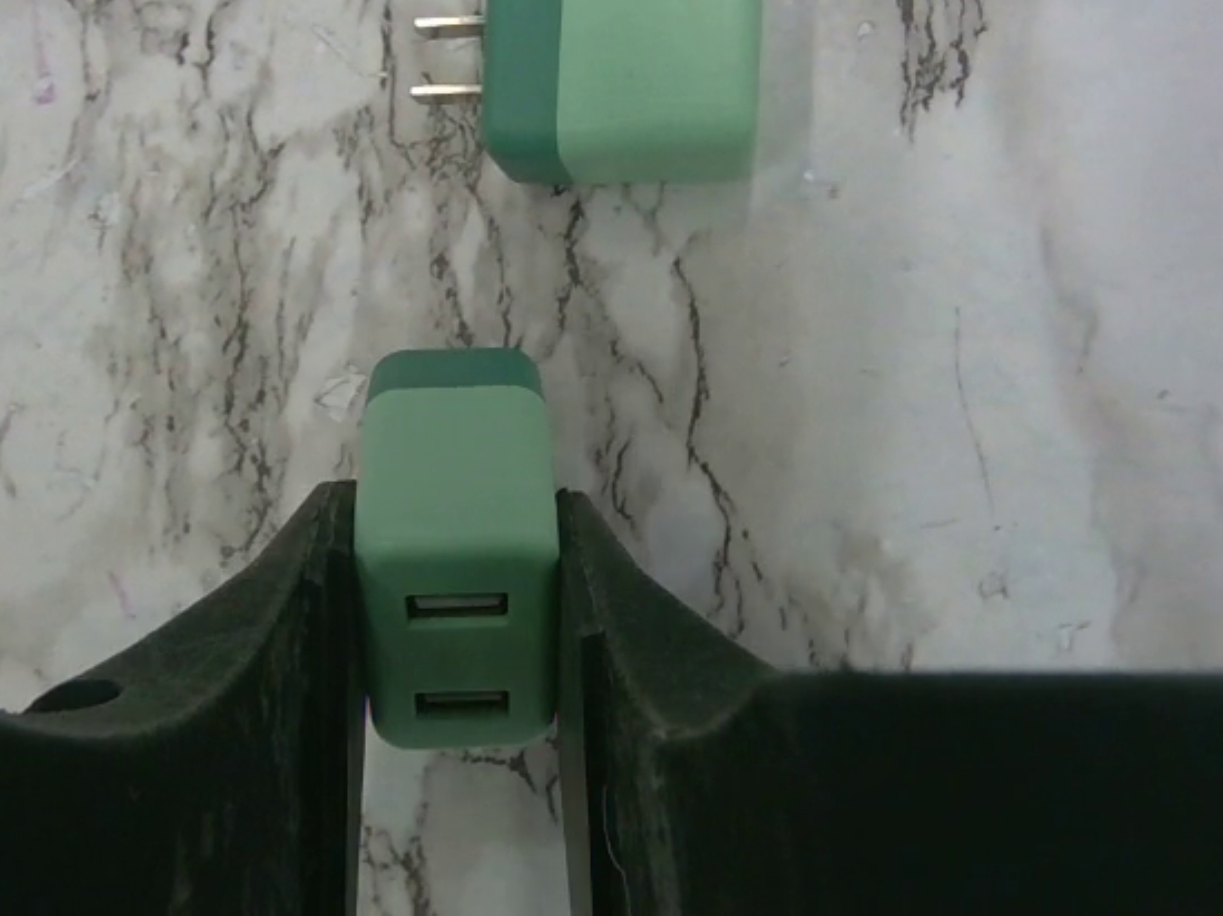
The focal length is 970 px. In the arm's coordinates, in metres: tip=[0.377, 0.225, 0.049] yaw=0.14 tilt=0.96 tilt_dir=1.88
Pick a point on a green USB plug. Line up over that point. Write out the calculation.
Green USB plug: at (455, 560)
Going straight down, the gripper lands at: (463, 509)
Error right in the picture: about 0.008 m
Error up in the picture: about -0.004 m
Picture right, in the arm's axes = (cos(yaw), sin(yaw)) = (cos(0.14), sin(0.14)) = (0.990, 0.140)
Picture up, in the arm's axes = (-sin(yaw), cos(yaw)) = (-0.140, 0.990)
Move = error right * picture right + error up * picture up = 0.008 * (0.990, 0.140) + (-0.004) * (-0.140, 0.990) = (0.008, -0.003) m
Target = tip + move = (0.377, 0.225) + (0.008, -0.003) = (0.385, 0.222) m
Length of the move = sqrt(0.008^2 + (-0.003)^2) = 0.009 m
Lined up before moving (within 0.02 m)? 0.009 < 0.02, so yes
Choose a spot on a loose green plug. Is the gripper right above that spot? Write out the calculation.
Loose green plug: at (622, 47)
Going straight down, the gripper lands at: (463, 509)
Error right in the picture: about 0.026 m
Error up in the picture: about 0.074 m
Picture right, in the arm's axes = (cos(yaw), sin(yaw)) = (cos(0.14), sin(0.14)) = (0.990, 0.140)
Picture up, in the arm's axes = (-sin(yaw), cos(yaw)) = (-0.140, 0.990)
Move = error right * picture right + error up * picture up = 0.026 * (0.990, 0.140) + 0.074 * (-0.140, 0.990) = (0.015, 0.077) m
Target = tip + move = (0.377, 0.225) + (0.015, 0.077) = (0.392, 0.302) m
Length of the move = sqrt(0.015^2 + 0.077^2) = 0.078 m
Lined up (within 0.02 m)? 0.078 >= 0.02, so no
